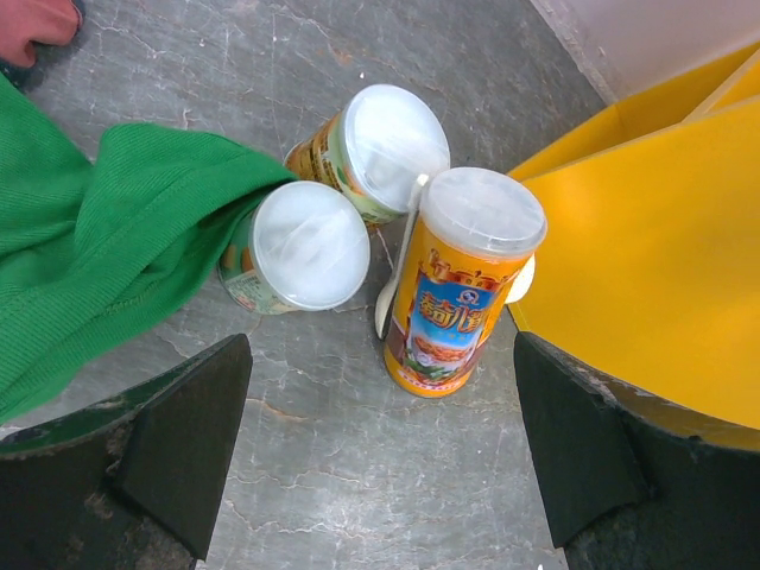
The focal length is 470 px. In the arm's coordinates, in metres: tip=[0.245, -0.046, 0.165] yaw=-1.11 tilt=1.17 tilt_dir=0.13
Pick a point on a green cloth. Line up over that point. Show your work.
Green cloth: pixel (112, 240)
Going straight down, the gripper lands at: (221, 355)
Offset right in the image ≈ -0.065 m
Offset up in the image ≈ 0.050 m
Image right, in the arm's axes = (cos(yaw), sin(yaw)) = (cos(-1.11), sin(-1.11)) = (0.445, -0.896)
Image up, in the arm's axes = (-sin(yaw), cos(yaw)) = (0.896, 0.445)
Move = offset right × image right + offset up × image up = -0.065 × (0.445, -0.896) + 0.050 × (0.896, 0.445) = (0.016, 0.080) m
Goal = tip + move = (0.245, -0.046) + (0.016, 0.080) = (0.261, 0.034) m
Length of the move = √(0.016² + 0.080²) = 0.082 m
Lined up already (within 0.02 m)? 0.082 ≥ 0.02, so no
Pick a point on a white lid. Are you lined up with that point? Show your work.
White lid: pixel (310, 240)
Going straight down, the gripper lands at: (221, 355)
Offset right in the image ≈ 0.020 m
Offset up in the image ≈ 0.056 m
Image right, in the arm's axes = (cos(yaw), sin(yaw)) = (cos(-1.11), sin(-1.11)) = (0.445, -0.896)
Image up, in the arm's axes = (-sin(yaw), cos(yaw)) = (0.896, 0.445)
Move = offset right × image right + offset up × image up = 0.020 × (0.445, -0.896) + 0.056 × (0.896, 0.445) = (0.059, 0.007) m
Goal = tip + move = (0.245, -0.046) + (0.059, 0.007) = (0.304, -0.039) m
Length of the move = √(0.059² + 0.007²) = 0.059 m
Lined up (within 0.02 m)? 0.059 ≥ 0.02, so no
